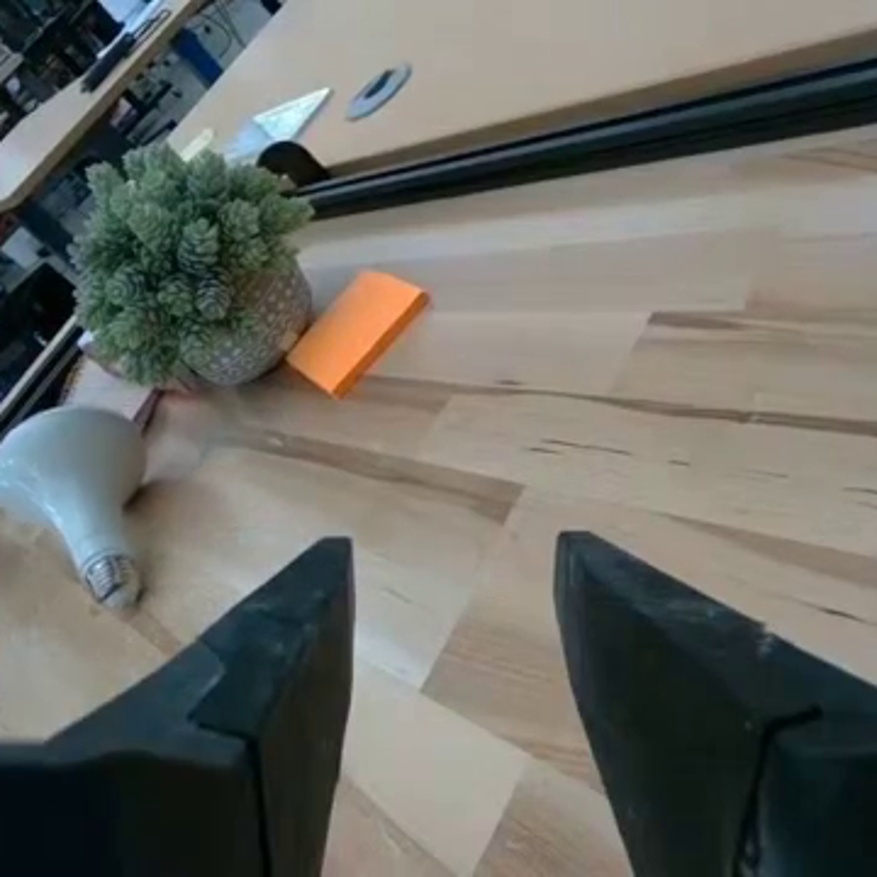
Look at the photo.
Suppose each object is pasted where the other one was. Is the bulb now to the left or right of the orange note?

Right

Consider two statements: the orange note is to the right of the bulb, and the orange note is to the left of the bulb. Which statement fails, the second claim or the first claim?

The second claim

